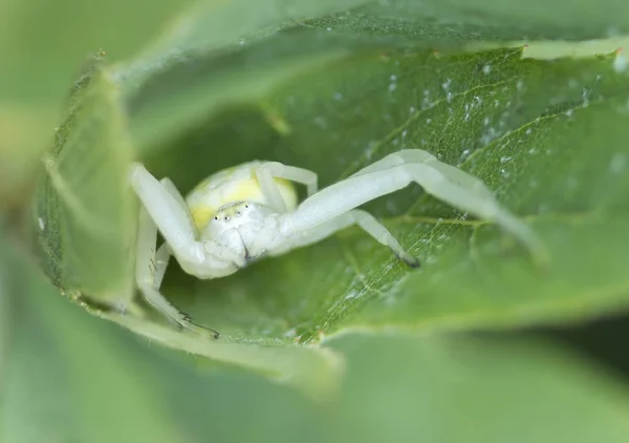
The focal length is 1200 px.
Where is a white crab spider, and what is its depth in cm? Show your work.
Pixel: (278, 215)
Opposite edges: (139, 234), (489, 190)
Apparent span = sqrt((489 - 139)^2 + (234 - 190)^2) = 353 px
Physical span: about 1.8 cm
Depth = focal length * physical span / apparent span = 1200 * 1.8 / 353 = 6.1 cm
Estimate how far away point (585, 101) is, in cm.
5.5
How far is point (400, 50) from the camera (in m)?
0.058
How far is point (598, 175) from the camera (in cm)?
5.8
